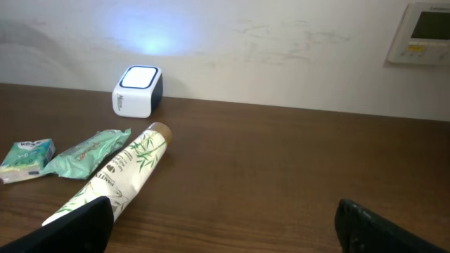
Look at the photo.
The side-to-side move that centers the gripper on the teal packet at (75, 162) is 21.2 cm to the left.
The teal packet at (75, 162) appears at a camera distance of 32.4 cm.
